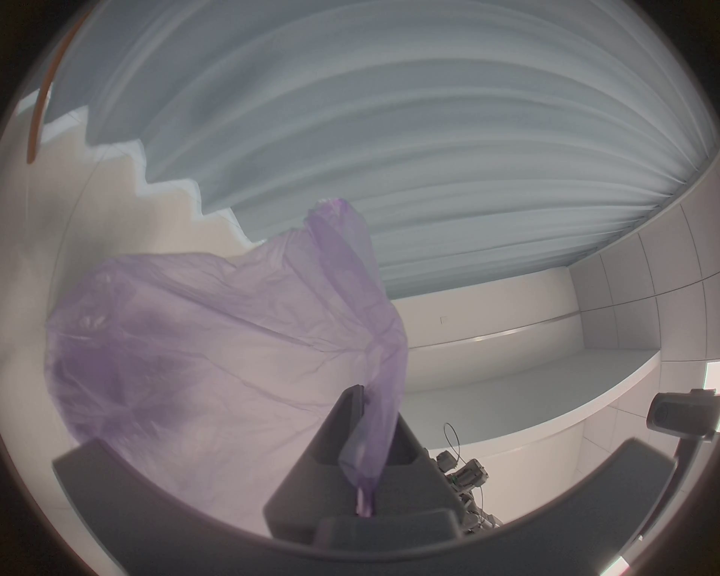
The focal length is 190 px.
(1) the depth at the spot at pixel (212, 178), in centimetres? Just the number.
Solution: 42.2
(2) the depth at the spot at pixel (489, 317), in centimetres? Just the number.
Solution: 190.7
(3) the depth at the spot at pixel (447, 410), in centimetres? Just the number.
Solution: 141.6
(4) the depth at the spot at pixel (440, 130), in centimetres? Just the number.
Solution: 34.3
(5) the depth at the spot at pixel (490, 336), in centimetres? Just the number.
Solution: 188.2
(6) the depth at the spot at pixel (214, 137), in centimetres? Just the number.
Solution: 27.9
